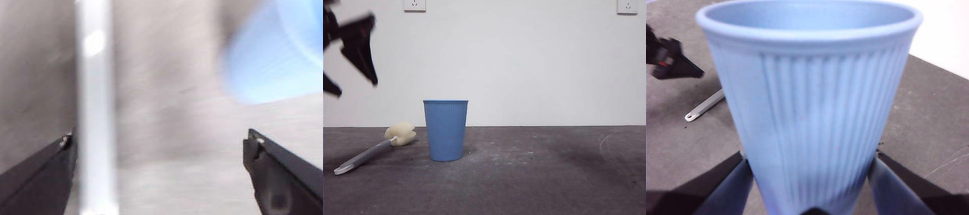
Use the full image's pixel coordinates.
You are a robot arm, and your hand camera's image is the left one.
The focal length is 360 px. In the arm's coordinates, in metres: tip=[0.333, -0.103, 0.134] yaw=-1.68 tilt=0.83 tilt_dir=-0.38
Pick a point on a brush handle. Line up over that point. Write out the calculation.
Brush handle: at (94, 118)
Spot straight below the gripper: (112, 183)
Offset right in the picture ≈ -0.016 m
Offset up in the picture ≈ 0.038 m
Picture right, in the arm's axes = (cos(yaw), sin(yaw)) = (cos(-1.68), sin(-1.68)) = (-0.109, -0.994)
Picture up, in the arm's axes = (-sin(yaw), cos(yaw)) = (0.994, -0.109)
Move = offset right × picture right + offset up × picture up = -0.016 × (-0.109, -0.994) + 0.038 × (0.994, -0.109) = (0.040, 0.012) m
New position = tip + move = (0.333, -0.103) + (0.040, 0.012) = (0.373, -0.091) m
Length of the move = √(0.040² + 0.012²) = 0.042 m
Already lined up (within 0.02 m)? 0.042 ≥ 0.02, so no
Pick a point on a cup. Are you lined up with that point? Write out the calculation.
Cup: at (322, 31)
Spot straight below the gripper: (112, 183)
Offset right in the picture ≈ 0.140 m
Offset up in the picture ≈ 0.105 m
Picture right, in the arm's axes = (cos(yaw), sin(yaw)) = (cos(-1.68), sin(-1.68)) = (-0.109, -0.994)
Picture up, in the arm's axes = (-sin(yaw), cos(yaw)) = (0.994, -0.109)
Move = offset right × picture right + offset up × picture up = 0.140 × (-0.109, -0.994) + 0.105 × (0.994, -0.109) = (0.089, -0.151) m
New position = tip + move = (0.333, -0.103) + (0.089, -0.151) = (0.422, -0.254) m
Length of the move = √(0.089² + (-0.151)²) = 0.175 m
Lined up (within 0.02 m)? 0.175 ≥ 0.02, so no
